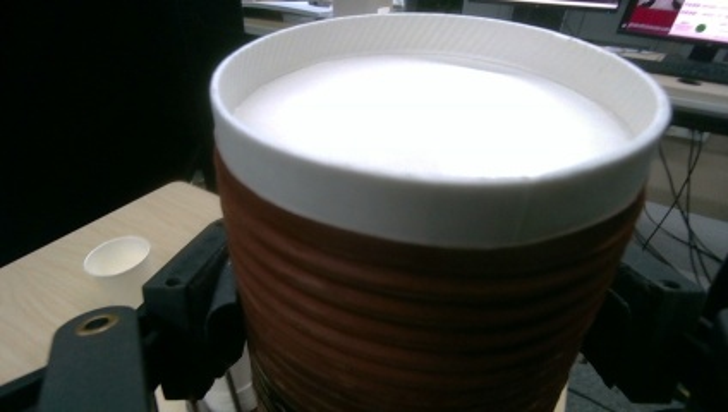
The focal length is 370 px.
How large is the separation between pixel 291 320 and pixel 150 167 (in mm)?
1456

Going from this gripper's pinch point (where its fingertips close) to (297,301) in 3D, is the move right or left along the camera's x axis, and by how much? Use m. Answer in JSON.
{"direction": "left", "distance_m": 0.018}

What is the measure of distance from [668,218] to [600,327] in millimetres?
2190

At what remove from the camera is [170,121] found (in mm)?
1306

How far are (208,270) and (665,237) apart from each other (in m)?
2.090

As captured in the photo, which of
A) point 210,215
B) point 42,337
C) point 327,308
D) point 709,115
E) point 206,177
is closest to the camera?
point 327,308

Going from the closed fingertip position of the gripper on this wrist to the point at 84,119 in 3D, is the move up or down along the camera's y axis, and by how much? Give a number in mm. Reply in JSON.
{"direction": "up", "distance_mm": 255}

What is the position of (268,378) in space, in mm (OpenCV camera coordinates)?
(-17, 31, 68)

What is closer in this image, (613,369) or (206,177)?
(613,369)

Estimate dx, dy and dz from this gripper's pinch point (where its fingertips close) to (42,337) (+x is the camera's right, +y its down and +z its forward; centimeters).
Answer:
(-42.7, 16.2, 37.1)

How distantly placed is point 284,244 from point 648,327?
67mm

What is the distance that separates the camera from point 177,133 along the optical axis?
135.4 cm

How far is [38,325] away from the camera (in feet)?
1.637

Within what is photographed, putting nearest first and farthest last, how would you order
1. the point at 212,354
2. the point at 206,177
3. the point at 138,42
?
the point at 212,354 → the point at 138,42 → the point at 206,177

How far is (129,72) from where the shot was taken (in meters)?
1.105

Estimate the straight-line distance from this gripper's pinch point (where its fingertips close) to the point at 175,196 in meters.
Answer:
0.760

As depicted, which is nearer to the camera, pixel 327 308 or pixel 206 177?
pixel 327 308

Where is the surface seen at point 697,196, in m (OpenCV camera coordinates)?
(1.199, -0.038, 1.321)

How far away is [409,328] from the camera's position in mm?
48

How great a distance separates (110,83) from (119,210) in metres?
0.569

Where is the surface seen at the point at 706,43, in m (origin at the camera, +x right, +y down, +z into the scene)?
(1.096, -0.521, 1.182)

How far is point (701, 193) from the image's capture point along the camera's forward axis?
4.301 ft

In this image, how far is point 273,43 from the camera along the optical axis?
0.079 m

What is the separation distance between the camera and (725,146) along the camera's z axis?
3.945 ft

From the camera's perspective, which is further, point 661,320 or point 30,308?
point 30,308

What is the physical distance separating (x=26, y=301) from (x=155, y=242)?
0.181m

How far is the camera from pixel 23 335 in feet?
1.591
